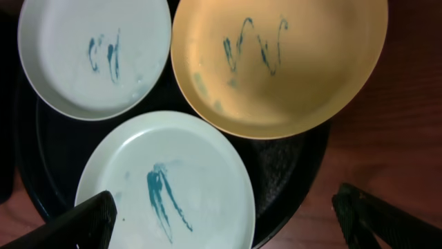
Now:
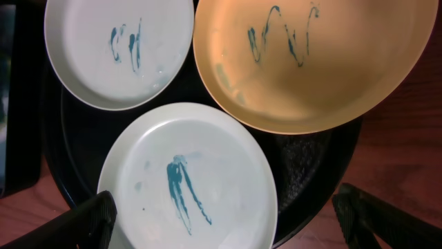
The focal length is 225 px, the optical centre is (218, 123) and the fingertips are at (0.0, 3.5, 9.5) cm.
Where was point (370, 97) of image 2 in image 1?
[336, 102]
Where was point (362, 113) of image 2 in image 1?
[331, 116]
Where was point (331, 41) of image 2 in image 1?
[301, 50]
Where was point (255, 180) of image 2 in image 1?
[233, 185]
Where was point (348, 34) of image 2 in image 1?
[315, 45]
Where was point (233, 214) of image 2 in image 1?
[213, 220]
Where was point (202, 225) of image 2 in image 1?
[183, 232]
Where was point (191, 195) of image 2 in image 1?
[172, 203]
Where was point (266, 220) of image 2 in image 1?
[245, 224]
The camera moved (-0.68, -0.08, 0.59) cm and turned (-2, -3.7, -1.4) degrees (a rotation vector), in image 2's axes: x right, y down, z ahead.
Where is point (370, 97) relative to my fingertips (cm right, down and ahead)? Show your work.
In image 1: (336, 102)
Lens distortion: small
Without the rotation = (336, 102) rotated by (2, 3.7, 1.4) degrees = (356, 96)
Parallax in x = 356 − 370 = -14 px
Pixels from centre = 356 − 218 = 138 px
Depth = (focal length × move right − pixels from centre × move ahead) / parallax = (225 × (-0.68) − 138 × 0.59) / (-14) = (-153 − 81.42) / (-14) = -234.42 / (-14) = 16.7 cm
Right of the camera = (x − centre x) × depth / focal length = (370 − 218) × 16.7 / 225 = 11.3 cm
Down from the camera = (y − centre y) × depth / focal length = (97 − 123) × 16.7 / 225 = -1.9 cm
Offset = (right, down, depth) − fingertips = (11.3, -1.9, 16.7) − (0.0, 3.5, 9.5) = (11.3, -5.4, 7.2) cm
Between the fingers? no
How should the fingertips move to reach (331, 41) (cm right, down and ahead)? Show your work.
In image 1: (301, 50)
Lens distortion: small, but the shift is too small to rely on once the turn is undone
Estimated depth ≈ 19.5 cm
Right of the camera = (x − centre x) × depth / focal length = (331 − 218) × 19.5 / 225 = 9.8 cm
Down from the camera = (y − centre y) × depth / focal length = (41 − 123) × 19.5 / 225 = -7.1 cm
Offset = (right, down, depth) − fingertips = (9.8, -7.1, 19.5) − (0.0, 3.5, 9.5) = (9.8, -10.6, 10.0) cm
Between the fingers? no
